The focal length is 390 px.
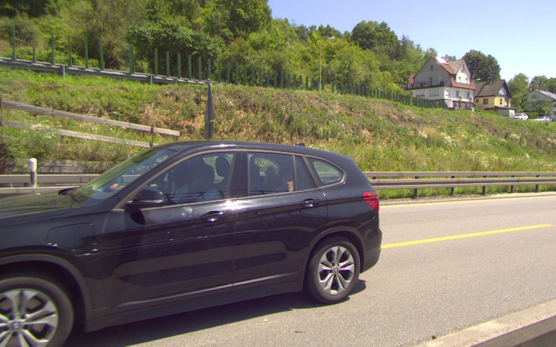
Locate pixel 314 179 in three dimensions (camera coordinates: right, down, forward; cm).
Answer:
(37, 5, 398)

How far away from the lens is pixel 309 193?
12.5 ft

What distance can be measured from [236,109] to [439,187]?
381 inches

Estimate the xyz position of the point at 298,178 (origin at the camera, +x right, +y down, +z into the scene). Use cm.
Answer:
(23, 5, 436)

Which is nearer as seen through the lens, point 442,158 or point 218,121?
point 218,121

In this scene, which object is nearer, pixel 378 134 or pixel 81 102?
pixel 81 102

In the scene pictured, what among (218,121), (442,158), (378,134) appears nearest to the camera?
(218,121)

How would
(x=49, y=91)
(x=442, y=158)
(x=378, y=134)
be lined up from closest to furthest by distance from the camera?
(x=49, y=91), (x=442, y=158), (x=378, y=134)

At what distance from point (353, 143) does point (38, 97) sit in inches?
545

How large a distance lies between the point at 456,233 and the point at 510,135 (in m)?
34.8

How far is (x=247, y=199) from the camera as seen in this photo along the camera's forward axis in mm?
3496

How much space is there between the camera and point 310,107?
2241cm

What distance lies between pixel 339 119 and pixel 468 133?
1408cm

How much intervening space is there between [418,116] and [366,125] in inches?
346

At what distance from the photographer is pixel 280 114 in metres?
19.9

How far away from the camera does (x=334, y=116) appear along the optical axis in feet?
72.8

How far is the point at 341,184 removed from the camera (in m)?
4.78

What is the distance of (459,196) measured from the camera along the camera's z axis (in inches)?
539

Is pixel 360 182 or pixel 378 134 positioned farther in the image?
pixel 378 134

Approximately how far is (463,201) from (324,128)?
970 centimetres

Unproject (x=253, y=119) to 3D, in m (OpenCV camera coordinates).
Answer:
(-1.16, -2.50, 18.71)

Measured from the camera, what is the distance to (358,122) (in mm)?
23267

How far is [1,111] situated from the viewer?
1122 centimetres
